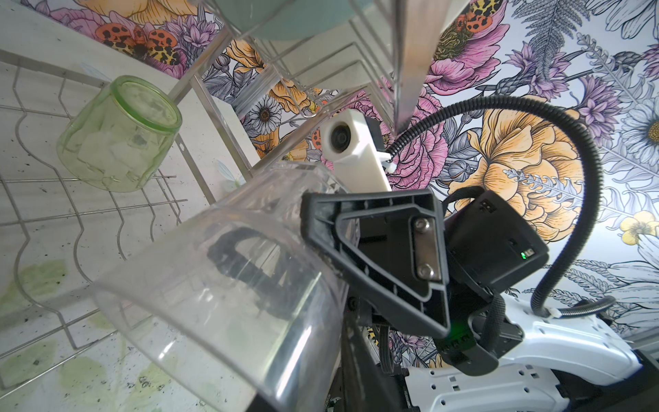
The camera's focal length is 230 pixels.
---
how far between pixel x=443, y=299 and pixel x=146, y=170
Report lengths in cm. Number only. 29.4
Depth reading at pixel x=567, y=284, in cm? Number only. 53.3
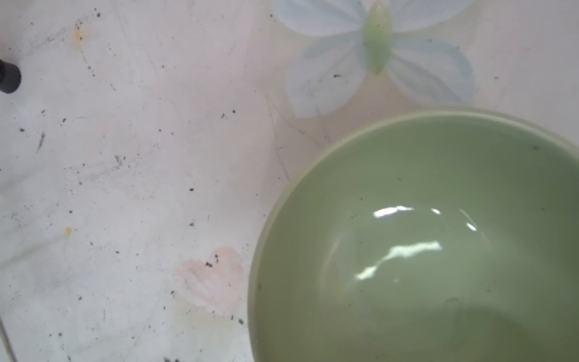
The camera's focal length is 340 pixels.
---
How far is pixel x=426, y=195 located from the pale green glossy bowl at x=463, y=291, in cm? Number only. 4.1
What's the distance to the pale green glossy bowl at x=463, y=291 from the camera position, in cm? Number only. 14.6
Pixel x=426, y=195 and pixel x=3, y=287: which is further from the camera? pixel x=3, y=287
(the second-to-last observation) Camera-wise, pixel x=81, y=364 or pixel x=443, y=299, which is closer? pixel x=443, y=299
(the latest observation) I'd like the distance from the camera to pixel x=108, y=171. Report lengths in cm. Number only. 17.4
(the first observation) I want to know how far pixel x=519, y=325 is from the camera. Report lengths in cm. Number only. 23.8
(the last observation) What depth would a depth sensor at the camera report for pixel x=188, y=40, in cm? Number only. 17.5
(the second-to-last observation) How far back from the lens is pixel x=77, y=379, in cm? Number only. 19.8
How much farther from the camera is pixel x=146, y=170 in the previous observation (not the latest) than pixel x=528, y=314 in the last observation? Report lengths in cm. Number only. 12.0
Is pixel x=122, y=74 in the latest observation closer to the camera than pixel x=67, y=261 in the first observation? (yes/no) Yes
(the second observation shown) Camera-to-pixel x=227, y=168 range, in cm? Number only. 17.1
